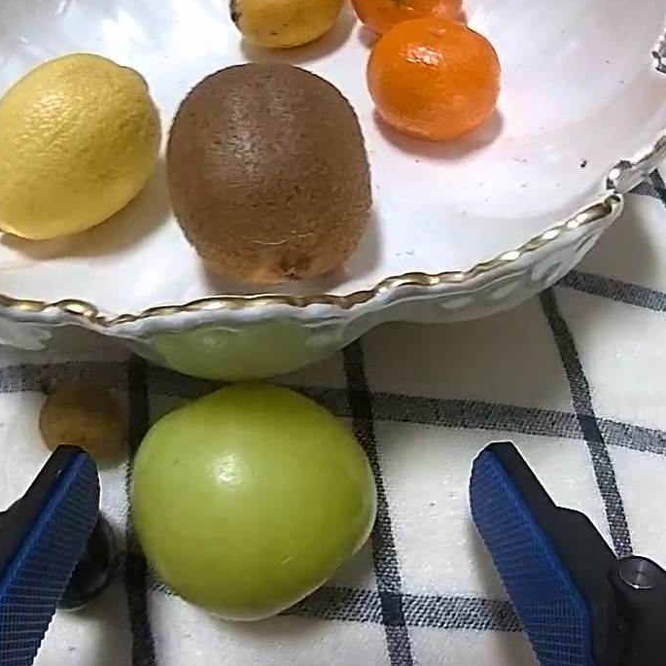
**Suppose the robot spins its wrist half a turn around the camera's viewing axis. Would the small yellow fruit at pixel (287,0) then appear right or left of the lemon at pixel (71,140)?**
left

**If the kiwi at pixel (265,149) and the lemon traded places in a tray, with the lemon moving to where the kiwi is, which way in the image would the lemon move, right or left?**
right

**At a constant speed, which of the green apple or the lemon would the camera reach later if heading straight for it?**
the lemon

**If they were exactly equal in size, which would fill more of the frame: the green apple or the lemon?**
the green apple

